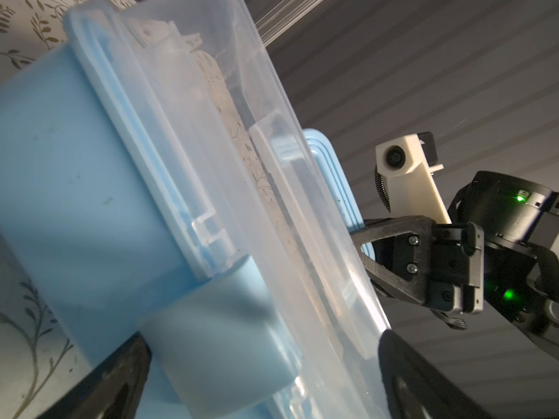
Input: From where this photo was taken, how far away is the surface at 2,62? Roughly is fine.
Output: 6 inches
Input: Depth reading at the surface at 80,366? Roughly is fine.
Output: 5 inches
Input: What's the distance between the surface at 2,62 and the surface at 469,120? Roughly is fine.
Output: 26 inches
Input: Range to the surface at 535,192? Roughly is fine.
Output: 9 inches
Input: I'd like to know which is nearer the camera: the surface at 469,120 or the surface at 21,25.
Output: the surface at 21,25
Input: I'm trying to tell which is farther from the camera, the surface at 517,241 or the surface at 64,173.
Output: the surface at 517,241
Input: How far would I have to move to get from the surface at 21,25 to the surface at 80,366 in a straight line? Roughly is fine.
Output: 9 inches
